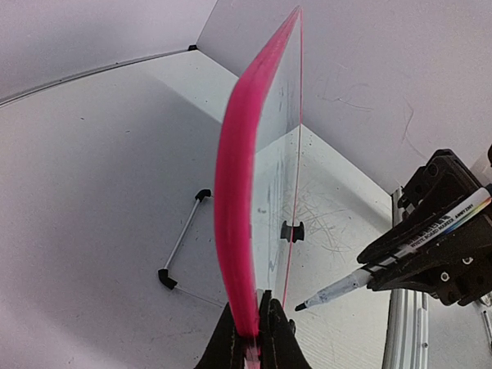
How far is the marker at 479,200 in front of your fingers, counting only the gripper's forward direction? 38 mm
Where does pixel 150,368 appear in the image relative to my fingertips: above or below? Below
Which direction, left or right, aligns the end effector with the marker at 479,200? Right
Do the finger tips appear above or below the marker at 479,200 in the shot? Below
